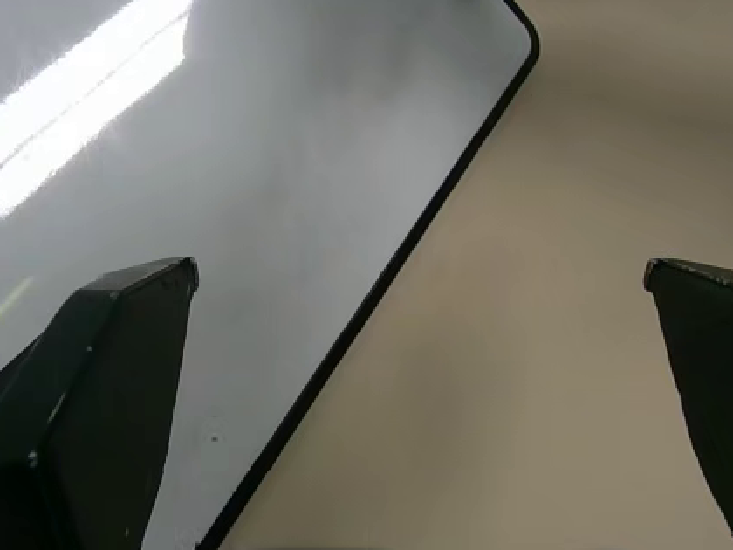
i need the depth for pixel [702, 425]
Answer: 9.1 centimeters or so.
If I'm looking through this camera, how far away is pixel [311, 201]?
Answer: 20.9 centimeters or so.
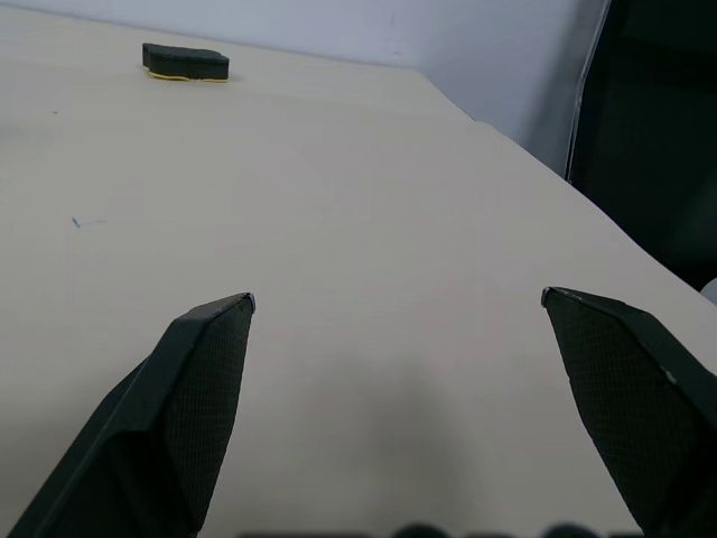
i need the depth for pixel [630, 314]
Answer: 7.8 centimeters or so.
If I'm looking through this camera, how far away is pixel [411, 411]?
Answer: 14.6 centimeters or so.
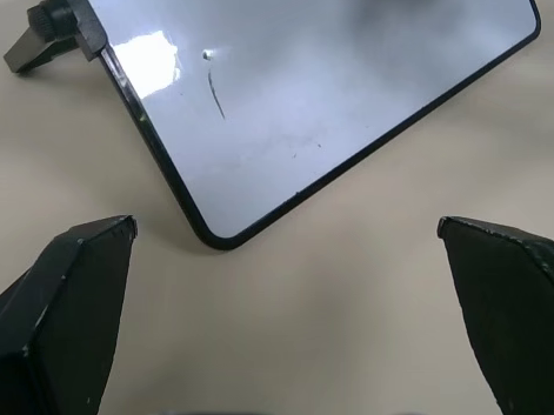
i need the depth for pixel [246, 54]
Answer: 18.9 centimeters or so.
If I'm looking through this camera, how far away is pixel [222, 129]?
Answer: 18.2 centimeters or so.
